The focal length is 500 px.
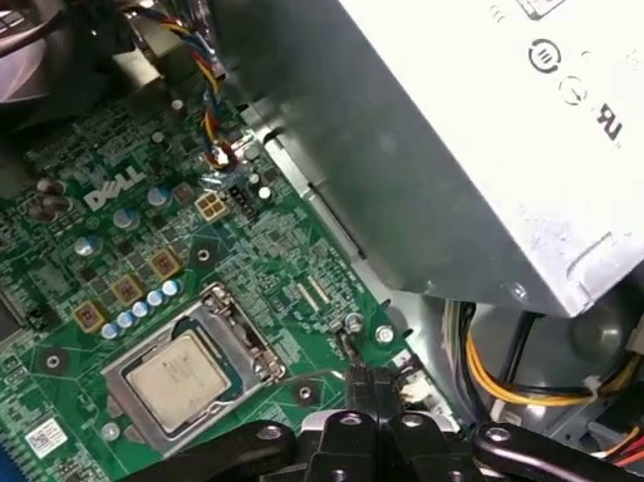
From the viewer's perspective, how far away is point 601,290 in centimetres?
8.7

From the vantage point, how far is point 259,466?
0.098m

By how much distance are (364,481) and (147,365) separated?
0.149 metres

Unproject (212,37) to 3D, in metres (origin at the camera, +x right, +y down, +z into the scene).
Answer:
(-0.046, -0.087, 0.211)

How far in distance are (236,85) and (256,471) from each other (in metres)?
0.179

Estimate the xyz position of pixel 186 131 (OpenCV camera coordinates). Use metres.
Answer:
(-0.060, -0.049, 0.223)

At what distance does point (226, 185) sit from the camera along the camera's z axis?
223 millimetres

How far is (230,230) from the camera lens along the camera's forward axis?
0.222m

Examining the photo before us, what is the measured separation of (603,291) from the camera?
0.284 feet

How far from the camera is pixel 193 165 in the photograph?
22.3cm

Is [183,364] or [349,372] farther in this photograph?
[183,364]

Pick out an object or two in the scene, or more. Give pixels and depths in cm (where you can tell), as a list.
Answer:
- fan cable (211, 82)
- grey power supply (539, 84): 8.8 cm

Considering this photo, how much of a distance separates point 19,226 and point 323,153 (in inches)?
5.38

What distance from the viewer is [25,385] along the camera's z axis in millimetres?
211

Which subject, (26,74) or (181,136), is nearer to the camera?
(26,74)

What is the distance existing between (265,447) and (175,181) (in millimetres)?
150

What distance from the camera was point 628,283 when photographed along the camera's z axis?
0.783 feet

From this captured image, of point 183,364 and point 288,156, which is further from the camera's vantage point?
point 288,156
